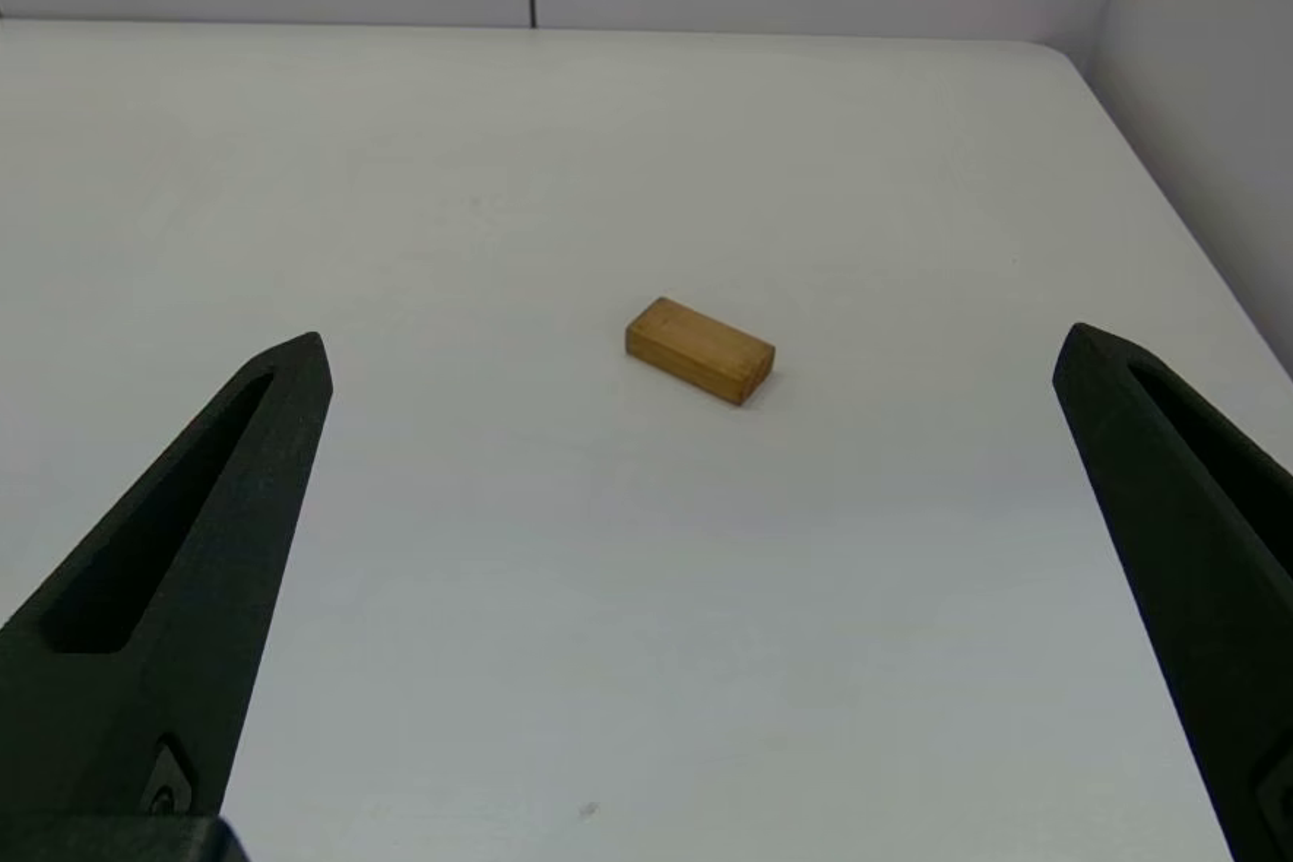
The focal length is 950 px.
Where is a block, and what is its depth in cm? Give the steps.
Pixel: (694, 346)
Edges: (635, 321), (763, 378)
Size in pixels = √((763 − 635)² + (378 − 321)²) = 140 px
Physical size ≈ 6.1 cm
Distance = focal length × physical size / size in pixels = 950 × 6.1 / 140 = 41.4 cm
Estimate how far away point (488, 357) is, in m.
0.420
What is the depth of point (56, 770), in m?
0.066
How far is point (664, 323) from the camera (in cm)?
41.1
